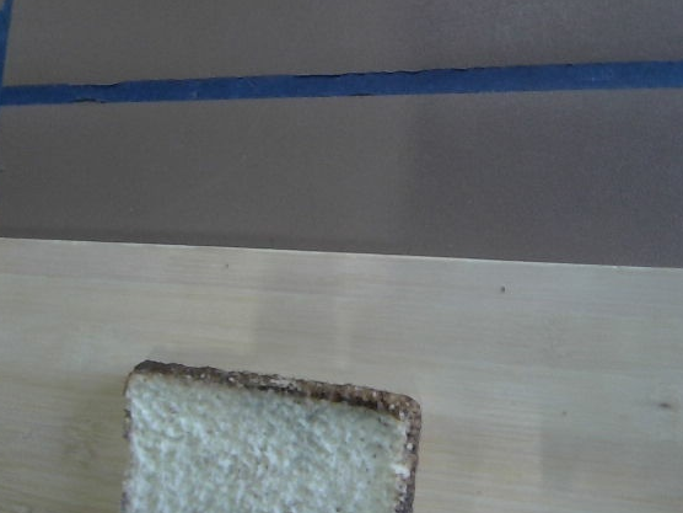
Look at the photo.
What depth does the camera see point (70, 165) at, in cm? 26.8
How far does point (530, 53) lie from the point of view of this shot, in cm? 21.6
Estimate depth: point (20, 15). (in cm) 28.6
